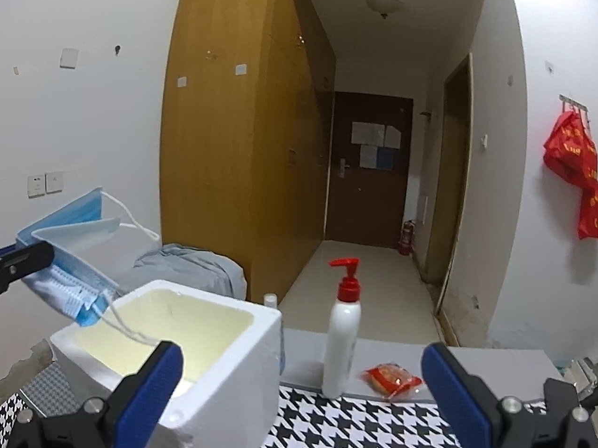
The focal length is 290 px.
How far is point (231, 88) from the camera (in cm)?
122.2
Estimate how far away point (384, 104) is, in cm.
323.5
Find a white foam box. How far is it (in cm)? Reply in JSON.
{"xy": [216, 388], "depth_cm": 18.0}
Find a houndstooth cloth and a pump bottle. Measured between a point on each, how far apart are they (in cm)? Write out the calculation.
Houndstooth cloth: pixel (348, 435), depth: about 31.2 cm
Pump bottle: pixel (341, 331), depth: about 34.0 cm
Gap in the image plane: about 13.4 cm
Depth gap = 34.0 - 31.2 = 2.8 cm
Straight-line distance = sqrt(gap in the image plane^2 + depth gap^2) = sqrt(13.4^2 + 2.8^2) = 13.7 cm
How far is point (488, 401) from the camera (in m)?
0.065
